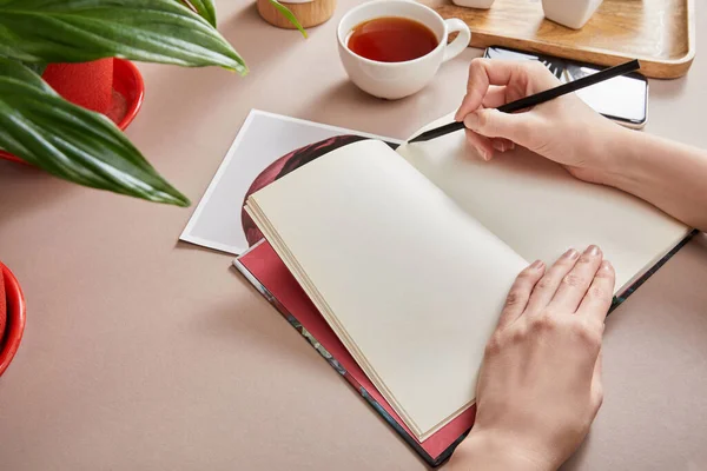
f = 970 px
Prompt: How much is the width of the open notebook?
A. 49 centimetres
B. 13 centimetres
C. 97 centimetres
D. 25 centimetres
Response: D

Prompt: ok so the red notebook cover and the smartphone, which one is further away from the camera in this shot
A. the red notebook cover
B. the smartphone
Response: B

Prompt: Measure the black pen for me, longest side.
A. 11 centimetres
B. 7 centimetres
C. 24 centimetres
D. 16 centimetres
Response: D

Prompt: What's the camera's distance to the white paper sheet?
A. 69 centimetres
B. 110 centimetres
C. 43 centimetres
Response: A

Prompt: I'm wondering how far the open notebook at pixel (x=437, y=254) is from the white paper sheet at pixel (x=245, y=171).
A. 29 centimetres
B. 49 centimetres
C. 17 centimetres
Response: C

